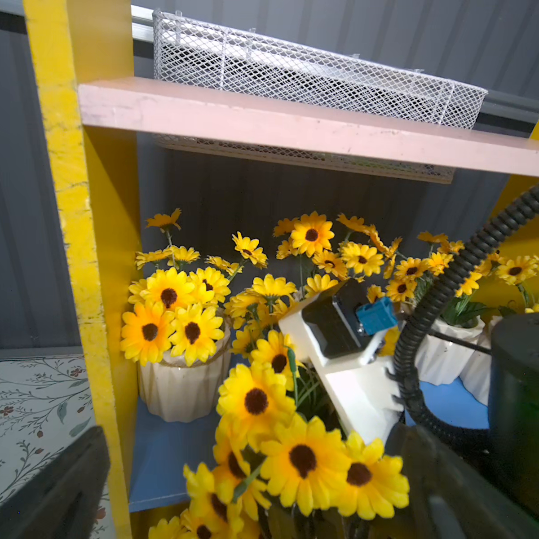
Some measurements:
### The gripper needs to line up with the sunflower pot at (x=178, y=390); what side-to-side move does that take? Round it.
3 in to the left

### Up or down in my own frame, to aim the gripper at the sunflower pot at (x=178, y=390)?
down

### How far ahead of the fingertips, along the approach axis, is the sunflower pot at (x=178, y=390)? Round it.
5 in

